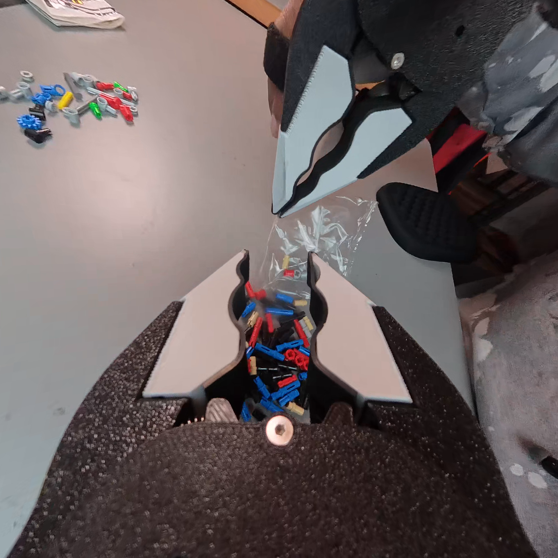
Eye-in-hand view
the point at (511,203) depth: 24.4in
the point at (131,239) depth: 7.0in
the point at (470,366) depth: 10.0in
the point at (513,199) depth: 24.5in
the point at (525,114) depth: 9.0in
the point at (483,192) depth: 91.9in
